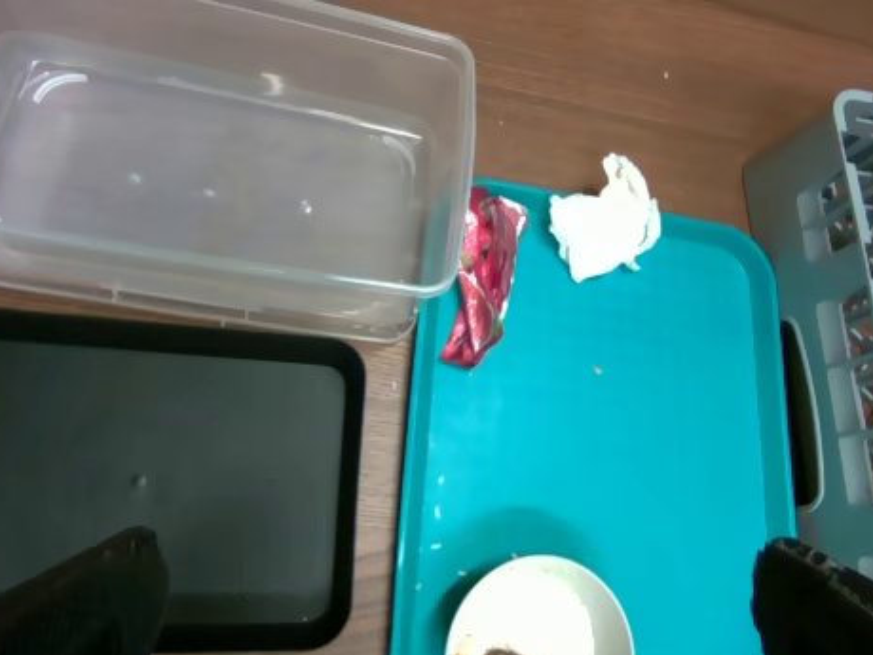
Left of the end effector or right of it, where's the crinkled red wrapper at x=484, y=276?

right

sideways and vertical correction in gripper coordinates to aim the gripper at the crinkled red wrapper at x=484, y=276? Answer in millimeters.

right by 16 mm, down by 85 mm

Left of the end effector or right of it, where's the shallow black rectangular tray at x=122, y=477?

left

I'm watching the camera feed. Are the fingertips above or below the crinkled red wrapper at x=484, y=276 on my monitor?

below

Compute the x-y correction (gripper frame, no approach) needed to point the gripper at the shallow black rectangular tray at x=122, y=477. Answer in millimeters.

left by 211 mm, down by 170 mm

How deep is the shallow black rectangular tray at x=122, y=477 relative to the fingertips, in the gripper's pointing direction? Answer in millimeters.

about 233 mm

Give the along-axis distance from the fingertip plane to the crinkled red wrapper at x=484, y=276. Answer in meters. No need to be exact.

about 0.36 m

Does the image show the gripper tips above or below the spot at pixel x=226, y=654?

above

